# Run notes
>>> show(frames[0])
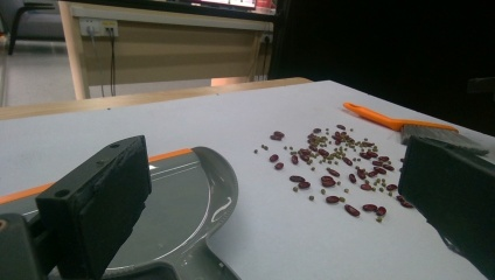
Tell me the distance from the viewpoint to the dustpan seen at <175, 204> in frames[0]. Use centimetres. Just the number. 22.7
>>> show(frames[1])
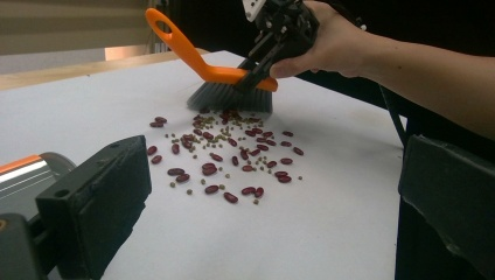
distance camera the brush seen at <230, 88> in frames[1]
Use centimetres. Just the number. 37.9
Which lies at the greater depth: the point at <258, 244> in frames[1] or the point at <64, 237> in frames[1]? point at <258, 244> in frames[1]
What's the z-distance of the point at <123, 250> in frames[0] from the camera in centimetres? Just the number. 17.7
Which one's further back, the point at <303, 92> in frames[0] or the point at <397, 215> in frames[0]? point at <303, 92> in frames[0]
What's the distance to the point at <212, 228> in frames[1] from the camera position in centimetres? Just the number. 22.0
